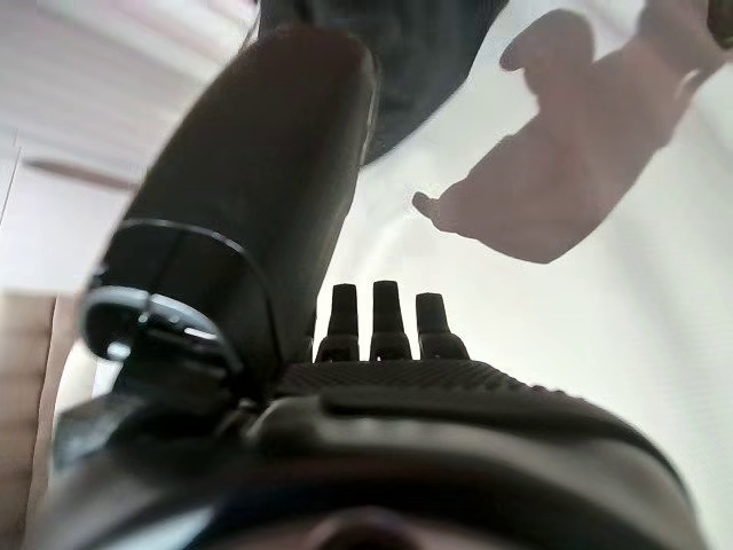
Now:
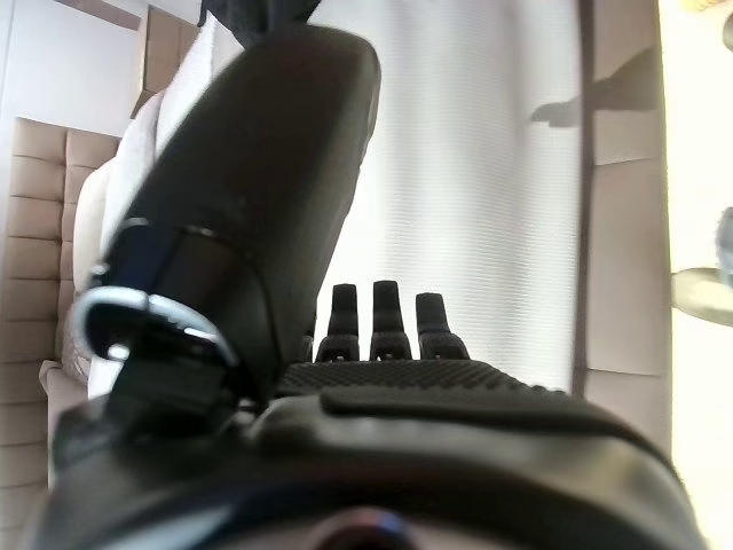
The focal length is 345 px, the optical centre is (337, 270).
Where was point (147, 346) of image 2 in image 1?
on the gripper
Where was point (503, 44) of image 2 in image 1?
[671, 96]
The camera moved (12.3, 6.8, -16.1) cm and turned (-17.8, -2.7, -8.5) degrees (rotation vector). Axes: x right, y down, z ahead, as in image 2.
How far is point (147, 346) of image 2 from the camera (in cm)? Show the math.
In image 1: it moves with the camera, so can't triangulate
Depth by eye: about 5.5 cm
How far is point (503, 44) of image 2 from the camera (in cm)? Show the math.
In image 1: (671, 96)
Lens distortion: small
Corrected for the turn = (671, 96) rotated by (17.8, 2.7, 8.5) degrees = (826, -10)
Shift in x = 826 - 503 = 323 px
Pixels from centre = 826 - 337 = 489 px
Depth = (focal length * move right - pixels from centre * move ahead) / shift = (345 * 12.3 - 489 * (-16.1)) / 323 = (4243.5 - (-7872.9)) / 323 = 12116.4 / 323 = 37.5 cm
